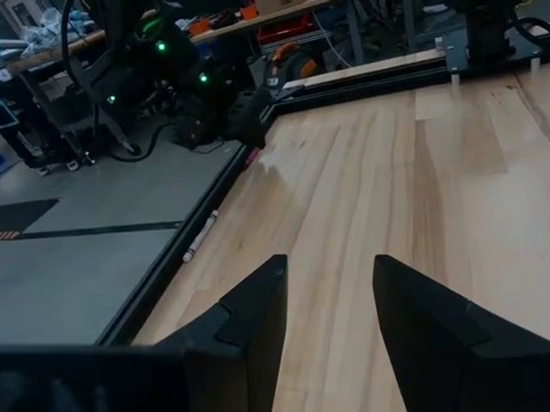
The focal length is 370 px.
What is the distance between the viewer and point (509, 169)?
35.6cm

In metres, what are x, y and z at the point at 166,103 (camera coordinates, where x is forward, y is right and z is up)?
(0.512, -0.145, 0.138)

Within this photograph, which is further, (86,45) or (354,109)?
(86,45)

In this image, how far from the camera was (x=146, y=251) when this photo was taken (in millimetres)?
2133

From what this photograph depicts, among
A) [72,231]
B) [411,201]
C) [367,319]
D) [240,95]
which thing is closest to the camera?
[367,319]

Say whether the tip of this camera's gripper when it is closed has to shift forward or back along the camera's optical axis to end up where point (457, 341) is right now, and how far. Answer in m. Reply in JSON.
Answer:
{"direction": "back", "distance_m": 0.049}

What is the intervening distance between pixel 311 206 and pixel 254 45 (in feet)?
11.68

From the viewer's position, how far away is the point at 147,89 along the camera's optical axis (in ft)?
1.51

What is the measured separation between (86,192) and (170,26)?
3123mm

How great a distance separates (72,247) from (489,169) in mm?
2599

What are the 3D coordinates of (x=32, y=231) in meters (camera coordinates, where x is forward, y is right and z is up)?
(2.887, -1.797, -0.193)

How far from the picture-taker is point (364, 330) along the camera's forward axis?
27.3 cm

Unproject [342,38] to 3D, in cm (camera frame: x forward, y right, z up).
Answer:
(302.3, 55.6, 138.3)

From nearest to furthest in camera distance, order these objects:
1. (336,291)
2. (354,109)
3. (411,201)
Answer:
(336,291)
(411,201)
(354,109)

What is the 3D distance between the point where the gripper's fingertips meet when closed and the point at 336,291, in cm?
21.4

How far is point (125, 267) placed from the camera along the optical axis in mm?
2071

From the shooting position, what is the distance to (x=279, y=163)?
542 millimetres

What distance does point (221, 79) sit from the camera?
481 mm

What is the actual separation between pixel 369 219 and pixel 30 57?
363.2 centimetres

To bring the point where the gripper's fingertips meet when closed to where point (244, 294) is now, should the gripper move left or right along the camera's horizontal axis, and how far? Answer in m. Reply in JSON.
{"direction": "left", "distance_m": 0.025}

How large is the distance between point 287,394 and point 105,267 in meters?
2.12

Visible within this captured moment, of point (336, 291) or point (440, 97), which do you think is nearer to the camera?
point (336, 291)

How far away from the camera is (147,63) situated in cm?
44.6

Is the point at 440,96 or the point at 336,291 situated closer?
the point at 336,291

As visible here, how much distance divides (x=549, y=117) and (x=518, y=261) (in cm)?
23.5

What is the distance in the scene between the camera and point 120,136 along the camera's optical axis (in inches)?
140.70

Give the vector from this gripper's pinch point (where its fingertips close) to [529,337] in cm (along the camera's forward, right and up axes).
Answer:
(-4.9, 2.4, -0.2)
